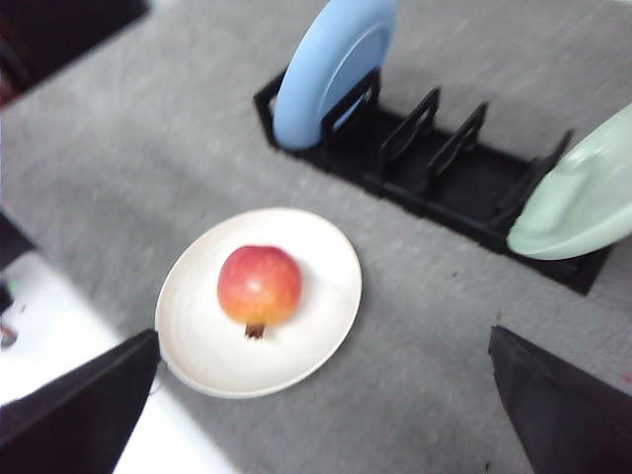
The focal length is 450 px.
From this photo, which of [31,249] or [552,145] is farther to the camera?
[31,249]

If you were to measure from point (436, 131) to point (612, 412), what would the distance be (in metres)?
0.489

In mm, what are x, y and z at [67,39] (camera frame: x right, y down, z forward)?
(-842, -646, 1469)

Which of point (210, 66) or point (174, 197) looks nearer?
point (174, 197)

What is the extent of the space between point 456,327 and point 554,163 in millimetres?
195

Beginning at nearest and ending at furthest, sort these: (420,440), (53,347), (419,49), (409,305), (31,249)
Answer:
1. (420,440)
2. (409,305)
3. (53,347)
4. (31,249)
5. (419,49)

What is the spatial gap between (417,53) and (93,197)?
0.496m

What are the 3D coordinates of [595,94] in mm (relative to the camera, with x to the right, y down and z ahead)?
(332, -173, 549)

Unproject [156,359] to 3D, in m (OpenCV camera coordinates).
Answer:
(-0.039, 0.029, 0.104)

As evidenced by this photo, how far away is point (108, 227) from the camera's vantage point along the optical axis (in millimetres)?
552

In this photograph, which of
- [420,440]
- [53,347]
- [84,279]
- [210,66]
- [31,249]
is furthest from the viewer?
[210,66]

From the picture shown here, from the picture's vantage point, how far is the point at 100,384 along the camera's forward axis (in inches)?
3.57

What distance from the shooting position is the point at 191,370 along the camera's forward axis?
401mm

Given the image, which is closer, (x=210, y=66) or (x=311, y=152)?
(x=311, y=152)

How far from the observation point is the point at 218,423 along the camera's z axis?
15.28 inches

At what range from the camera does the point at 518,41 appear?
0.636 metres

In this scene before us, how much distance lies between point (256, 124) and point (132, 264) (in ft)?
0.825

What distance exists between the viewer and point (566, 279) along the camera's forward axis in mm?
404

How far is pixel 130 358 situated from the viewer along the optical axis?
102mm

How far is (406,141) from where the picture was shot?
0.514 m

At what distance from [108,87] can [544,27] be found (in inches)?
26.94

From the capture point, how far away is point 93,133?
674 millimetres

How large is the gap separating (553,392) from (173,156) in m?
0.597
